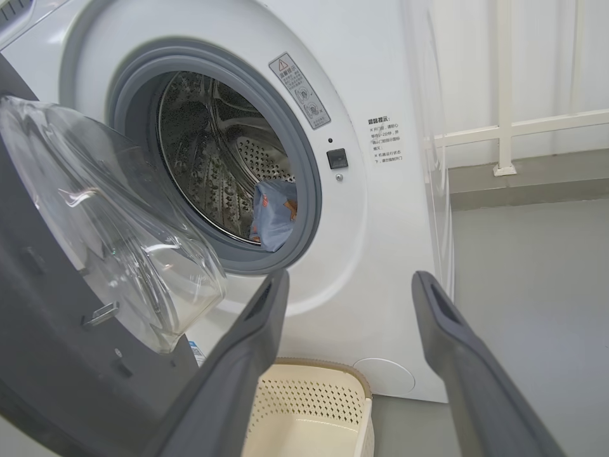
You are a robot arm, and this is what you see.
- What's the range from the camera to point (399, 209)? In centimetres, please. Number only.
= 33.3
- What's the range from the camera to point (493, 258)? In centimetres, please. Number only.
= 75.9
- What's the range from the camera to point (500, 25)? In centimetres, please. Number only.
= 73.5
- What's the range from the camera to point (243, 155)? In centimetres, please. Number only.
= 77.2
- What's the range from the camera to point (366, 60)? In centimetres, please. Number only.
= 27.4
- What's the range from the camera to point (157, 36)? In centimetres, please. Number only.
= 35.9
